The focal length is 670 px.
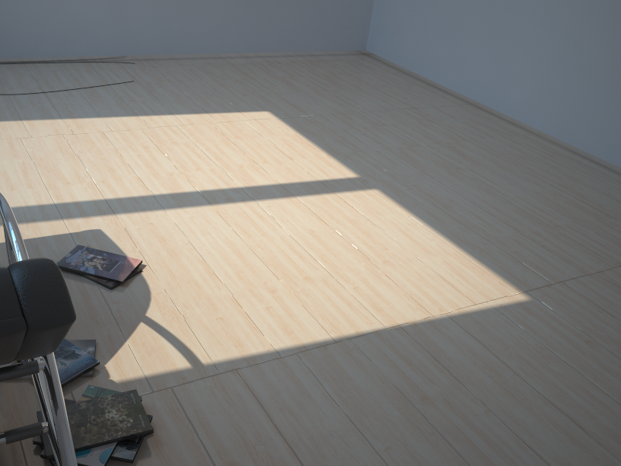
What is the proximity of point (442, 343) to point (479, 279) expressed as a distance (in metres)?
0.60

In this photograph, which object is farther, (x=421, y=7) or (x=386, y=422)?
(x=421, y=7)

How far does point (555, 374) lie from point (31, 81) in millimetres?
4154

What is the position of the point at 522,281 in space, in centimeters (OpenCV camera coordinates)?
(102, 23, 328)

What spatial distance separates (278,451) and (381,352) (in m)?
0.67

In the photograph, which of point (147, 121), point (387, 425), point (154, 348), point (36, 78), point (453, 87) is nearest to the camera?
point (387, 425)

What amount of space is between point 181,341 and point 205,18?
414 centimetres

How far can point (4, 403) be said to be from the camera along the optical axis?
7.04 ft

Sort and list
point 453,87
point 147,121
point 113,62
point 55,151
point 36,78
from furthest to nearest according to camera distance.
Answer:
point 453,87 > point 113,62 > point 36,78 > point 147,121 > point 55,151

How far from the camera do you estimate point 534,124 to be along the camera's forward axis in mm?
5340

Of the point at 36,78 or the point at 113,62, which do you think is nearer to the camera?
the point at 36,78

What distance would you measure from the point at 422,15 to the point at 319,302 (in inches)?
164

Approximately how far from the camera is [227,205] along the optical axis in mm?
3574

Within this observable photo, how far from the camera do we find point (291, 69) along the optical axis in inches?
242

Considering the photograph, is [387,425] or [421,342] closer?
[387,425]

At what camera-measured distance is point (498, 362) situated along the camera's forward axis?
8.83 ft

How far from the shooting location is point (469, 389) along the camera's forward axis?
99.4 inches

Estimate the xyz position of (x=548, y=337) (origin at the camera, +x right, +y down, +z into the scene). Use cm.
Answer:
(100, 44, 289)

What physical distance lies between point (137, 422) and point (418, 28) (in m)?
5.13

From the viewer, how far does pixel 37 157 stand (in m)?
3.80

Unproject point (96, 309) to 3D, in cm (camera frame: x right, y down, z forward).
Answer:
(-85, 30, 264)

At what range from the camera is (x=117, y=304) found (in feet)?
8.80

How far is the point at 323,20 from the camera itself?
6.58 meters
